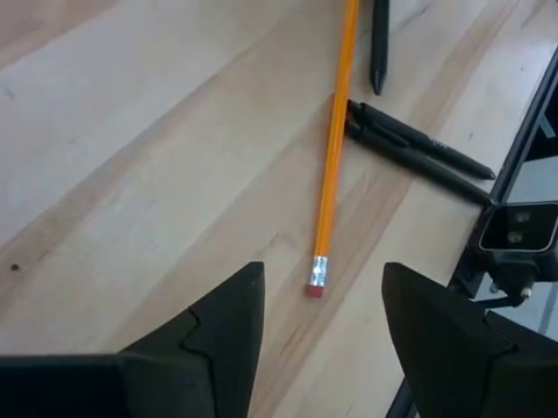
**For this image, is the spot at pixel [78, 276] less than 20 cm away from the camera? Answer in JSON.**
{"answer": true}

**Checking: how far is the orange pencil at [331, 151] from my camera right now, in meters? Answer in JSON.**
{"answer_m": 0.201}

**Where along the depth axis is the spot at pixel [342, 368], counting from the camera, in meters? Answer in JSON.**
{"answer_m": 0.196}

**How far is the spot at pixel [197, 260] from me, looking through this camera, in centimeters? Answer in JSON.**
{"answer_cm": 16.0}

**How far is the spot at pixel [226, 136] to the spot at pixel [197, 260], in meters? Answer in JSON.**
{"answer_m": 0.057}

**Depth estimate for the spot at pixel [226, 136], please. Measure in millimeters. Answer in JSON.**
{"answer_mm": 173}

